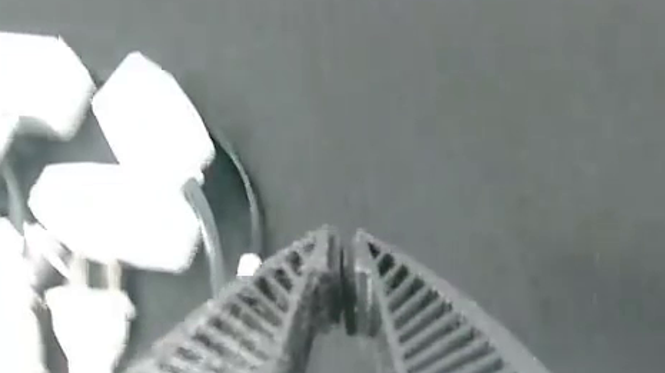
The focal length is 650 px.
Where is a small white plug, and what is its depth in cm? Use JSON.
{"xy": [112, 212], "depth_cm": 21.9}
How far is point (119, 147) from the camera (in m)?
0.240
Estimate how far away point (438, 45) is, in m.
0.263
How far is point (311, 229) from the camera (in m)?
0.230
